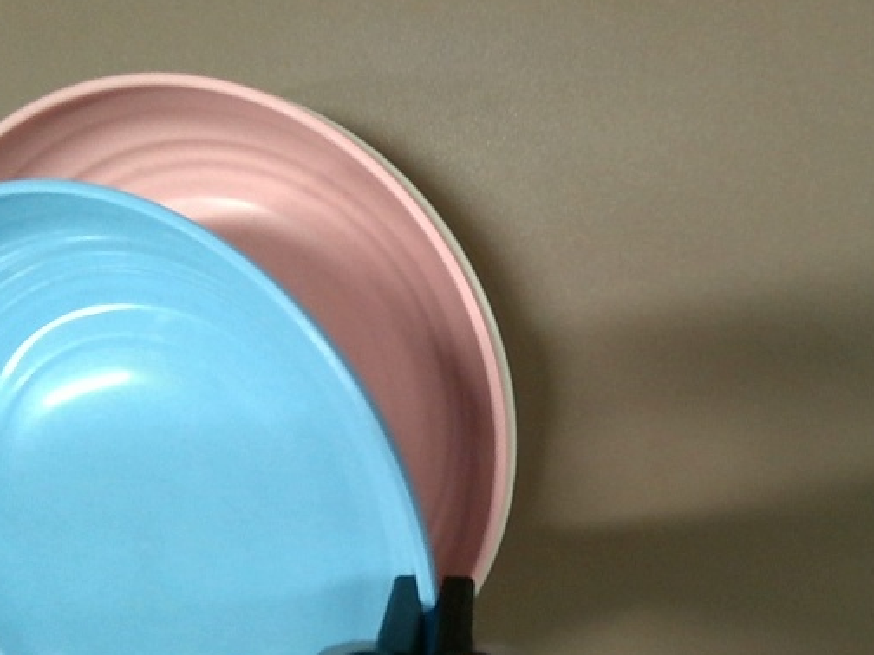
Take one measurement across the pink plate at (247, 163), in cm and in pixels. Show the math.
Real size: about 16.1 cm
Edge pixels: (43, 97), (514, 440)
Size in pixels = sqrt((514 - 43)^2 + (440 - 97)^2) = 583 px
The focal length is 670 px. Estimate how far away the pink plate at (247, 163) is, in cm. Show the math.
Distance from the camera = focal length * real size / size in pixels = 670 * 16.1 / 583 = 18.5 cm
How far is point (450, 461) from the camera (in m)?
0.20
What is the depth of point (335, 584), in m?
0.17
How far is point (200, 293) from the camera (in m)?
0.16
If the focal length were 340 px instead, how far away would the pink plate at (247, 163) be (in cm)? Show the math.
Distance from the camera = focal length * real size / size in pixels = 340 * 16.1 / 583 = 9.4 cm
